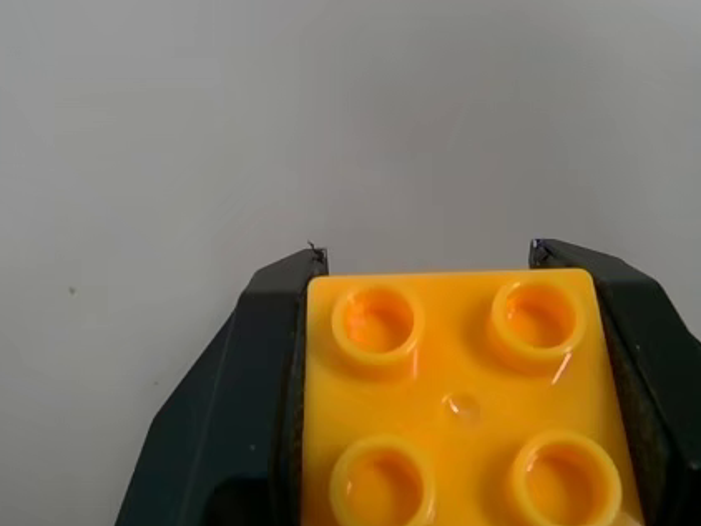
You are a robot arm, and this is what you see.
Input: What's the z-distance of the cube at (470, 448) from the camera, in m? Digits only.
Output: 0.067
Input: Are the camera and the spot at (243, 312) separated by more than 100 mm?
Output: no
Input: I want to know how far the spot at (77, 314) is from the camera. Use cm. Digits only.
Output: 12.7
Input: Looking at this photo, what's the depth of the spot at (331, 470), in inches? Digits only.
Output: 2.6
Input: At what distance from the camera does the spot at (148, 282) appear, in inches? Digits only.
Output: 5.1
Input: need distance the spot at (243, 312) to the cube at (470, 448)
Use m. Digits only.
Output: 0.030
